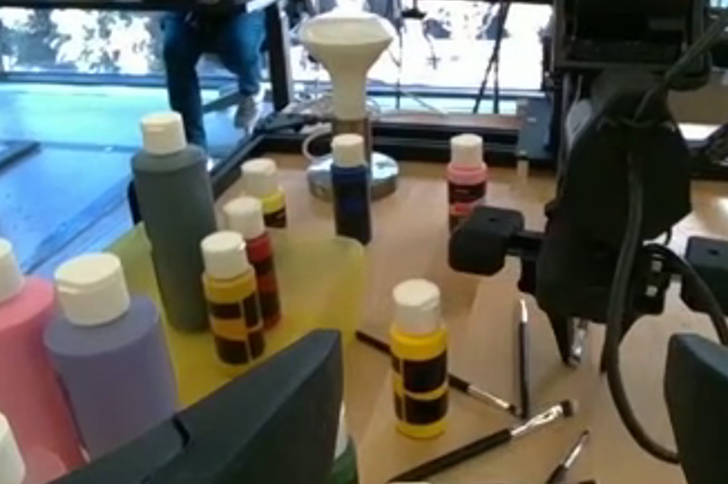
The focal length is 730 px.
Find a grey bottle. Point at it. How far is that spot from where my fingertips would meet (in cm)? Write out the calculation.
Where the fingertips would meet: at (502, 363), depth ≈ 11.0 cm
Grey bottle: at (168, 163), depth ≈ 48.6 cm
Forward = object depth − fingertip depth = 48.6 − 11.0 = 37.6 cm
Right of the fingertips ≈ -19.0 cm
Down from the fingertips ≈ -6.8 cm
Straight-line distance = √(forward² + right² + down²) = √(37.6² + (-19.0)² + (-6.8)²) = 42.7 cm
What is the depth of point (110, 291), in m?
0.31
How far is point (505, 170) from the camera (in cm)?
80.7
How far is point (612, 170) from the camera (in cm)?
34.3
